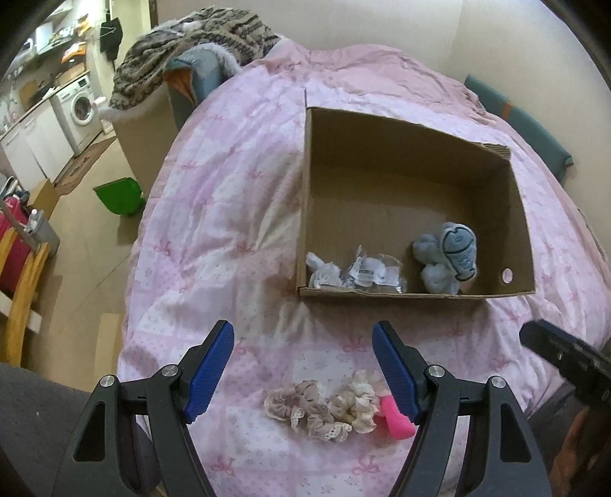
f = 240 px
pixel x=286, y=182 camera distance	34.1 cm
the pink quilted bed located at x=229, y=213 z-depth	30.0 cm
